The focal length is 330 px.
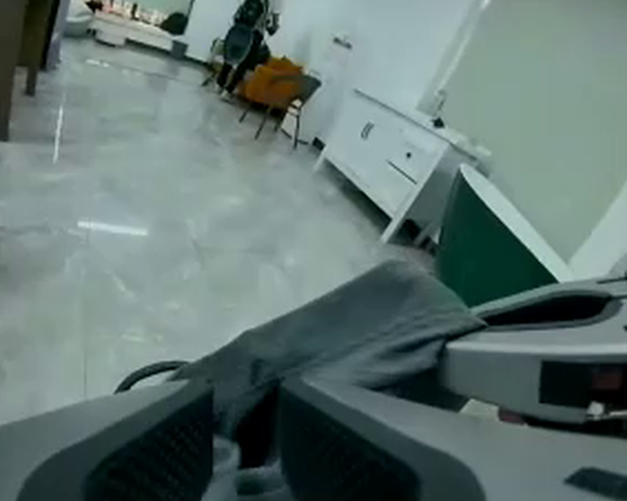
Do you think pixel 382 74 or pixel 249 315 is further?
pixel 382 74

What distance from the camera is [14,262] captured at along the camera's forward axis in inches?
28.84

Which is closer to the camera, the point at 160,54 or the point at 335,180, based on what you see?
the point at 335,180

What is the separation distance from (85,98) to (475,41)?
10.042 feet

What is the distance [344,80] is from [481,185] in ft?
6.899

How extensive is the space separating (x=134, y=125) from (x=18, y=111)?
2.387ft

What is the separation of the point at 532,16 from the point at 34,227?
129.43 inches

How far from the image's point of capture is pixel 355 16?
3.154 m

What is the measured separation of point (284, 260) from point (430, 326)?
1.344 meters

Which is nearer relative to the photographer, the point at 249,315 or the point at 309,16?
the point at 249,315

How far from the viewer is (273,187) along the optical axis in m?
2.089

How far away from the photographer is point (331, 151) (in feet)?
9.025

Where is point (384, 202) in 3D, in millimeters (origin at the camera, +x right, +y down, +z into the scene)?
(500, -327, 2349)

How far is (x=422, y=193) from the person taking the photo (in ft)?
7.314

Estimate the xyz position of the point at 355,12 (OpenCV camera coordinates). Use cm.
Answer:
(55.3, -255.5, 315.6)

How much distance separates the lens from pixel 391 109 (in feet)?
7.451

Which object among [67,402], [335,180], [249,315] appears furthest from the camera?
[335,180]

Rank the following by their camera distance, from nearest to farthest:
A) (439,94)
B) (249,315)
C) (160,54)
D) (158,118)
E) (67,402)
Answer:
(67,402) < (249,315) < (158,118) < (439,94) < (160,54)

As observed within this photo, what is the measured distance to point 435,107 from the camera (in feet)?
8.236

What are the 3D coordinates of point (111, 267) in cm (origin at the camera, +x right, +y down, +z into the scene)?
(-62.9, 6.5, 93.5)

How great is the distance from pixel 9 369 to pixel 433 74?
315.1 cm

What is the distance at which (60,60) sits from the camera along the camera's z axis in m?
2.265

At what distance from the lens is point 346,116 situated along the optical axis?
2.601 m
